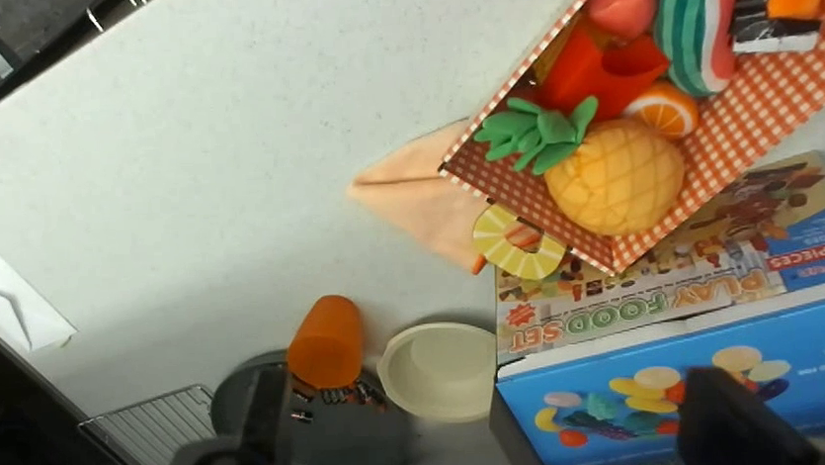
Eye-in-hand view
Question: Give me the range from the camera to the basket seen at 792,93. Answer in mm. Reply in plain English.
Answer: The range from the camera to the basket seen at 792,93 is 508 millimeters.

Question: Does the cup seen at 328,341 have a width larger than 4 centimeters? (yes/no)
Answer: yes

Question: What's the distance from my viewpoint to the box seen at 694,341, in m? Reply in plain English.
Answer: The depth of the box seen at 694,341 is 0.532 meters.

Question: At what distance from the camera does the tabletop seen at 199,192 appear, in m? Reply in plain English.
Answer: The camera is separated from the tabletop seen at 199,192 by 0.745 meters.

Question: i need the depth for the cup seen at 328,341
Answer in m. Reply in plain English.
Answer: The depth of the cup seen at 328,341 is 0.744 meters.

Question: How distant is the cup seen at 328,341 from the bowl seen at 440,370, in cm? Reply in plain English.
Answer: The actual distance between the bowl seen at 440,370 and the cup seen at 328,341 is close to 16.4 centimeters.

